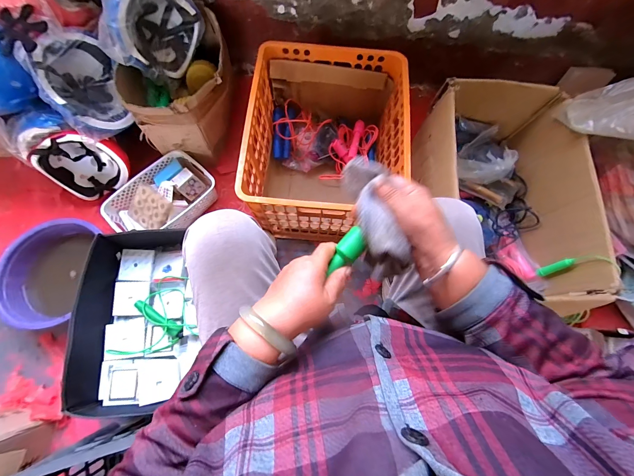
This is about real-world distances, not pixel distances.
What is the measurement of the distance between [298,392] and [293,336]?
2.20 inches

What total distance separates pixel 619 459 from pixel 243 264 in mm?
363

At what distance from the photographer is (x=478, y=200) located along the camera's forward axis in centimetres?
83.2

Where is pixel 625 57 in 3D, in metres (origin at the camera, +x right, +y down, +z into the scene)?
(1.163, -0.680, 1.020)

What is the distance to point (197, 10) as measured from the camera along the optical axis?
0.752m

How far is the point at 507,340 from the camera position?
0.282 metres

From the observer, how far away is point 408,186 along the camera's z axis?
33.2cm

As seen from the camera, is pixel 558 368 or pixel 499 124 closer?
pixel 558 368

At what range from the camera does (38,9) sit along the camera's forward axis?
62.1 cm

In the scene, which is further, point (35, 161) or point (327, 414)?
point (35, 161)

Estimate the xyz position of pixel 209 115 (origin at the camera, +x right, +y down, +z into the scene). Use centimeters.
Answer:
(-31.3, -35.6, 78.8)

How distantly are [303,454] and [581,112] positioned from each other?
3.020 feet

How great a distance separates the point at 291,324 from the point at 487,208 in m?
0.794

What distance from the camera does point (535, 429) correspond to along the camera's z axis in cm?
19.1

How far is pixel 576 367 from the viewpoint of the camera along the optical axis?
25.5 centimetres

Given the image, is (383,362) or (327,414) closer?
(327,414)

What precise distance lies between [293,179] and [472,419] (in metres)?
0.839

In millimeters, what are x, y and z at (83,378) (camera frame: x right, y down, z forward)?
(-532, 320, 619)

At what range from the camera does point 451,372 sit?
0.774ft

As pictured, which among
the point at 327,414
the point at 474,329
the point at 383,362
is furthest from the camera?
the point at 474,329

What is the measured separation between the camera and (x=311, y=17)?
84.7 cm

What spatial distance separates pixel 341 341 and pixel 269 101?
0.774 metres

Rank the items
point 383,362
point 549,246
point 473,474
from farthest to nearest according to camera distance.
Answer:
point 549,246 > point 383,362 > point 473,474
